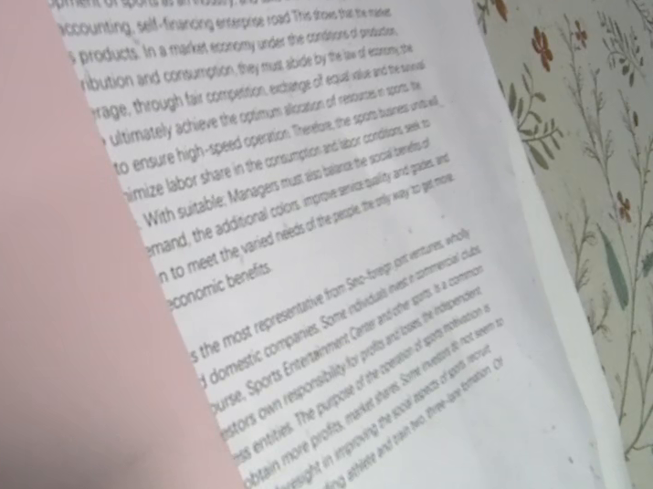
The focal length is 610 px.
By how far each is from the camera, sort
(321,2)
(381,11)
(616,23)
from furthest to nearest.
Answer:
1. (616,23)
2. (381,11)
3. (321,2)

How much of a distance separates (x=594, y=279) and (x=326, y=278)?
0.525ft

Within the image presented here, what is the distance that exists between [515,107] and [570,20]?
0.084 metres

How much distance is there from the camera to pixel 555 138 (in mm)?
286

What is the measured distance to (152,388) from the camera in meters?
0.113

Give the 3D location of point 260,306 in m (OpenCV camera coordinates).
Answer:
(-0.016, 0.013, 0.140)

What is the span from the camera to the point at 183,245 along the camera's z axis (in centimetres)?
12.6

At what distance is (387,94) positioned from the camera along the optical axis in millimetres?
196

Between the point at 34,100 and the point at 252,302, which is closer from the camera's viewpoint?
the point at 34,100

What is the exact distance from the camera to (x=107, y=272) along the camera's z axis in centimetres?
11.0

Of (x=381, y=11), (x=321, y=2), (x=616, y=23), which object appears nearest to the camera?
(x=321, y=2)

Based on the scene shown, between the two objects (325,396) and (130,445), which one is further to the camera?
(325,396)

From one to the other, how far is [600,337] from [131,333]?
0.711 ft

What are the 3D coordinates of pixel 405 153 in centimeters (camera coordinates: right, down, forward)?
(2.0, -2.4, 19.7)

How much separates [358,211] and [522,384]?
8.4 centimetres

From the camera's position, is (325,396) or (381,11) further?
(381,11)

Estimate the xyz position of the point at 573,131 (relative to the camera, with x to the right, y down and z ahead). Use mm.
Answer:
(95, -43, 299)

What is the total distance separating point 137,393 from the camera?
110 millimetres

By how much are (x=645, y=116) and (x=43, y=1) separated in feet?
1.092

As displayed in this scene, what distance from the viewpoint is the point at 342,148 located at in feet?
0.574

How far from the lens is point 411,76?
0.207 meters

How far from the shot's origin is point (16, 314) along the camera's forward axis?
3.71 inches

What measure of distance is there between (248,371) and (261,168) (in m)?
0.046
